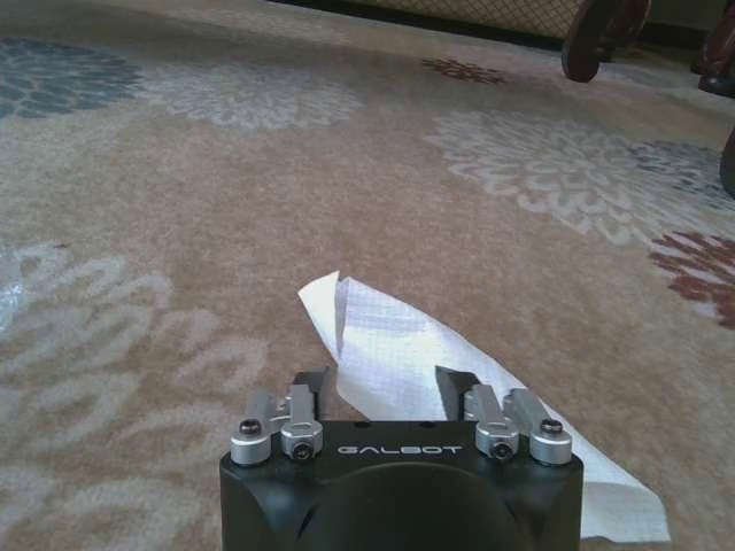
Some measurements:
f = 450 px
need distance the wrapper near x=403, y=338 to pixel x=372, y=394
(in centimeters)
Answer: It's about 3.3 cm.
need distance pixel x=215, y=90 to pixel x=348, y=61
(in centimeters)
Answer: It's about 38.8 cm.
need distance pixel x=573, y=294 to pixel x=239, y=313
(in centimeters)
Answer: It's about 26.6 cm.
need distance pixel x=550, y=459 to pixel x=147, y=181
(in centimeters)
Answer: It's about 41.1 cm.
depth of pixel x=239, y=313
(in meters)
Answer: Estimated at 0.296 m.
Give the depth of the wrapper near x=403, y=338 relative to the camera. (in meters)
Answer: Maybe 0.239 m.
